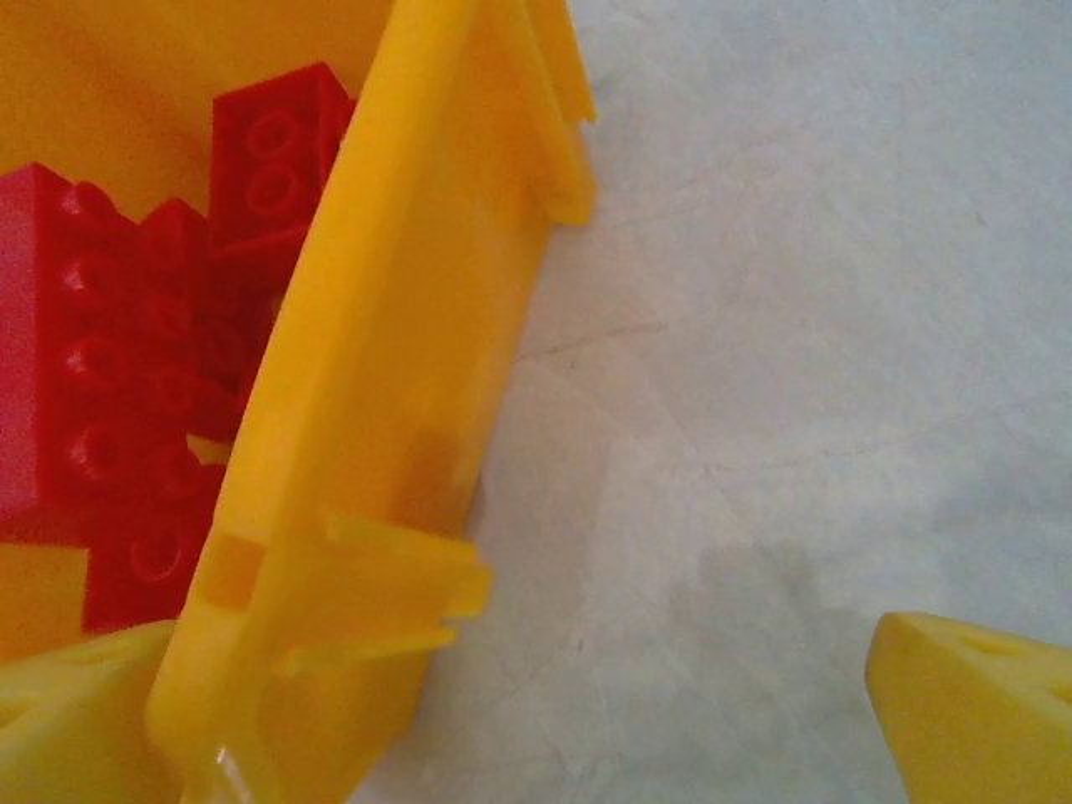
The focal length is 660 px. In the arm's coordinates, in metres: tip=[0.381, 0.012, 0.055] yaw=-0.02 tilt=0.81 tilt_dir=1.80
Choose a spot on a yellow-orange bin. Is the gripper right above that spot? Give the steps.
Yellow-orange bin: at (387, 335)
Going straight down, the gripper lands at: (591, 644)
Offset right in the picture ≈ -0.016 m
Offset up in the picture ≈ 0.043 m
Picture right, in the arm's axes = (cos(yaw), sin(yaw)) = (cos(-0.02), sin(-0.02)) = (1.000, -0.020)
Picture up, in the arm's axes = (-sin(yaw), cos(yaw)) = (0.020, 1.000)
Move = offset right × picture right + offset up × picture up = -0.016 × (1.000, -0.020) + 0.043 × (0.020, 1.000) = (-0.015, 0.043) m
Goal = tip + move = (0.381, 0.012) + (-0.015, 0.043) = (0.366, 0.055) m
Length of the move = √((-0.015)² + 0.043²) = 0.046 m
Lined up (within 0.02 m)? 0.046 ≥ 0.02, so no
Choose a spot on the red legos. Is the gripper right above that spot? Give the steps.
Red legos: at (118, 371)
Going straight down, the gripper lands at: (591, 644)
Offset right in the picture ≈ -0.068 m
Offset up in the picture ≈ 0.045 m
Picture right, in the arm's axes = (cos(yaw), sin(yaw)) = (cos(-0.02), sin(-0.02)) = (1.000, -0.020)
Picture up, in the arm's axes = (-sin(yaw), cos(yaw)) = (0.020, 1.000)
Move = offset right × picture right + offset up × picture up = -0.068 × (1.000, -0.020) + 0.045 × (0.020, 1.000) = (-0.067, 0.046) m
Goal = tip + move = (0.381, 0.012) + (-0.067, 0.046) = (0.314, 0.058) m
Length of the move = √((-0.067)² + 0.046²) = 0.081 m
Lined up (within 0.02 m)? 0.081 ≥ 0.02, so no
